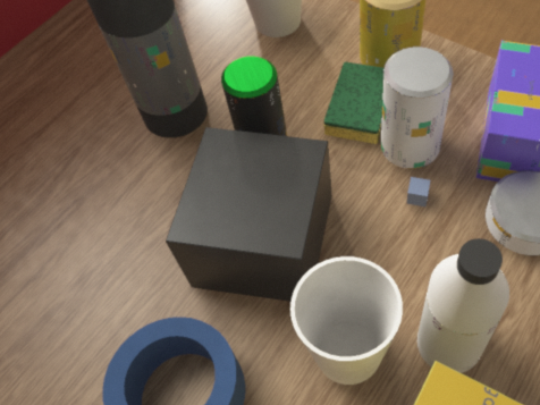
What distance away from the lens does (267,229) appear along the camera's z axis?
1.734 ft

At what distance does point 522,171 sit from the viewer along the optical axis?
59.9 centimetres

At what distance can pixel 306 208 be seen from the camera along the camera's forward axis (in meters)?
0.535

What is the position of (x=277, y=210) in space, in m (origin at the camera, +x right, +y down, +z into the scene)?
(0.007, 0.007, 0.538)

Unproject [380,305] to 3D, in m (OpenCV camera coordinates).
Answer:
(0.094, 0.088, 0.512)

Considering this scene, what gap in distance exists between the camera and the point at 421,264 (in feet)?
1.952

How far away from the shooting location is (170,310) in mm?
605

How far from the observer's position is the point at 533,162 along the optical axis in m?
0.592

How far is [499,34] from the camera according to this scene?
1704mm

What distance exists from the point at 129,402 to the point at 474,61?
1.787 feet

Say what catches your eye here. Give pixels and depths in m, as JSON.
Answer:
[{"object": "can", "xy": [254, 95], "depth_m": 0.567}]

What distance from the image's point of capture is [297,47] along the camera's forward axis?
0.781 m

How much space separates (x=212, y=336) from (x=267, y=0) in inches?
16.25

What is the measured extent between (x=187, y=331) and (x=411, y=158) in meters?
0.290
